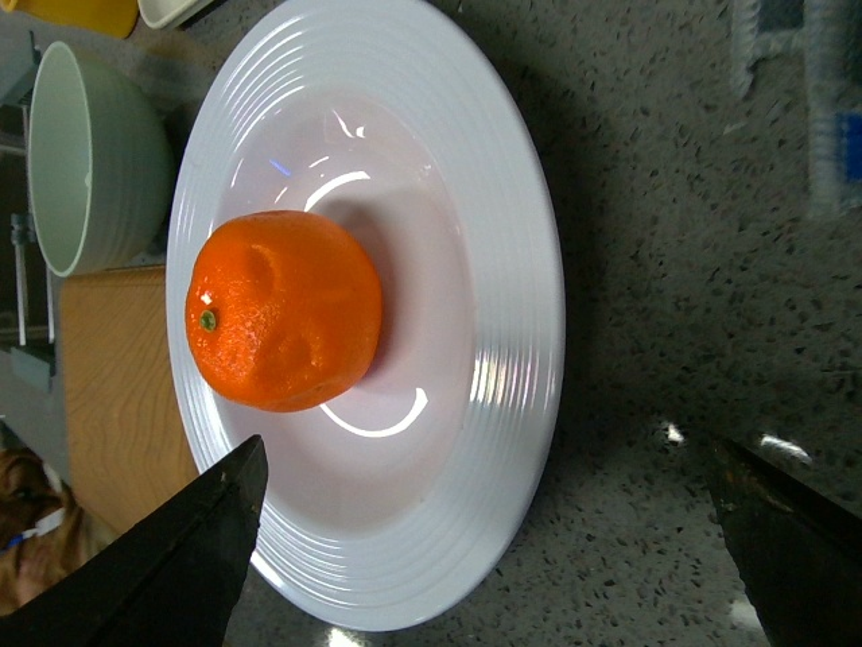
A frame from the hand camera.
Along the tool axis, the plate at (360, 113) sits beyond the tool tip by 12.3 cm.
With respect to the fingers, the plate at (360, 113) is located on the left.
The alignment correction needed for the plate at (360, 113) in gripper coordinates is 3.3 cm left and 4.2 cm up.
